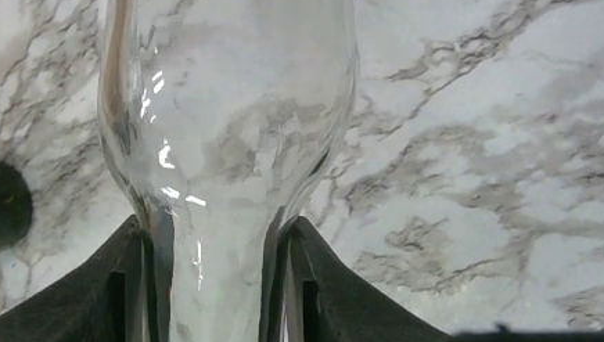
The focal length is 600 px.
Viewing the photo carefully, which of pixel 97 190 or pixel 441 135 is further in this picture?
pixel 97 190

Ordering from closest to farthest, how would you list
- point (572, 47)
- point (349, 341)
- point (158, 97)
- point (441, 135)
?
point (349, 341)
point (158, 97)
point (572, 47)
point (441, 135)

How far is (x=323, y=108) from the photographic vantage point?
0.469 feet

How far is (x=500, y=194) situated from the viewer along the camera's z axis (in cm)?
31.8

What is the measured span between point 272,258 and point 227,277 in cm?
1.1

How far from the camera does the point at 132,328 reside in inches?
4.21

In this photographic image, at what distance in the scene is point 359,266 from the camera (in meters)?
0.352

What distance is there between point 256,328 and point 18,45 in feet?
1.260

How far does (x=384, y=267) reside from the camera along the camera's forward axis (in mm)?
347

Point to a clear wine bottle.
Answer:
(226,65)

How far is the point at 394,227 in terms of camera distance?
341 mm

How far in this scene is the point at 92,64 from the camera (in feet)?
1.327

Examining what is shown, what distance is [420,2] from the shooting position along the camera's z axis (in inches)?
12.52

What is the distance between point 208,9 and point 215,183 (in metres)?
0.040

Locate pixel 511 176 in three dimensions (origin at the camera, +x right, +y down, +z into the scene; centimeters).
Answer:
(10.5, 0.2, 31.4)

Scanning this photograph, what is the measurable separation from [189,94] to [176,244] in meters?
0.033

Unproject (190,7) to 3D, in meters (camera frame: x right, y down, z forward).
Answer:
(-0.025, -0.037, 0.134)

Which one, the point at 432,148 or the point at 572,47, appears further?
the point at 432,148
